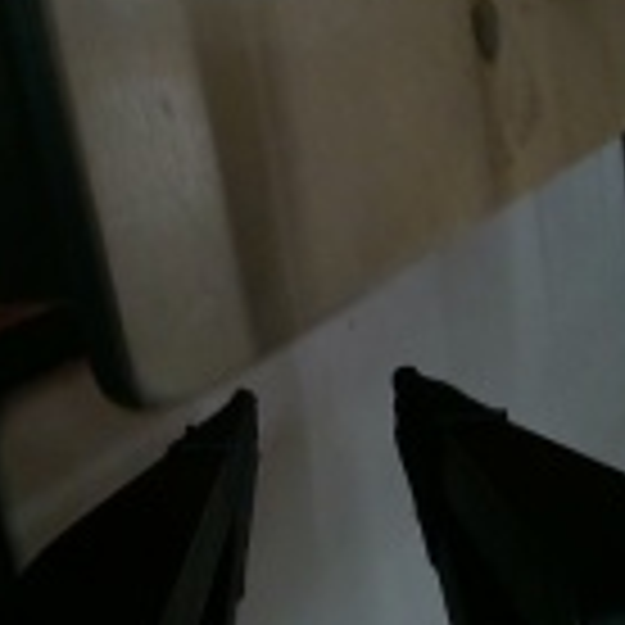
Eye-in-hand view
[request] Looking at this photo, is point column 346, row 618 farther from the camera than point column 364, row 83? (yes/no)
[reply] Yes
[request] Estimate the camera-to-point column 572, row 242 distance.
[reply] 36.4 centimetres
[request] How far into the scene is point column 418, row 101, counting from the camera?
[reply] 10.3 centimetres
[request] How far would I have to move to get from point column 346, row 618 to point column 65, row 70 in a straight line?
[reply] 20.8 centimetres
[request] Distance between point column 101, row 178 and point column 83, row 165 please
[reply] 0.2 centimetres
